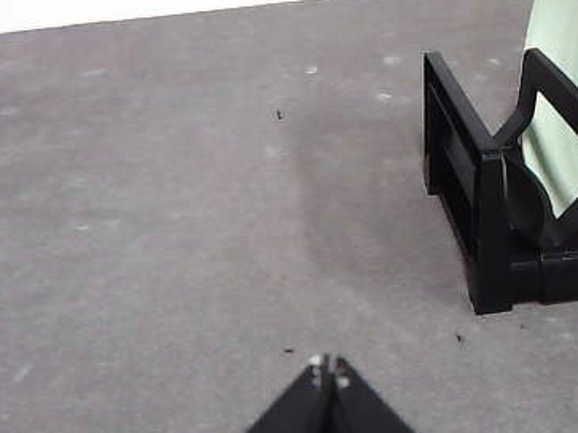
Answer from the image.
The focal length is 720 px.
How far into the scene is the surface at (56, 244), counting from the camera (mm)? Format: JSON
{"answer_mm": 408}

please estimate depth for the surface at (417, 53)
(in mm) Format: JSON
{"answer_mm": 592}

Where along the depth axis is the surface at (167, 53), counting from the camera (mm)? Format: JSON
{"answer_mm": 658}

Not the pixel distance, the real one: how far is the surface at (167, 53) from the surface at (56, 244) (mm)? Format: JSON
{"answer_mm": 298}

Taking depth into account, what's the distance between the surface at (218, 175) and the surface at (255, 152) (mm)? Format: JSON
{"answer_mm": 35}

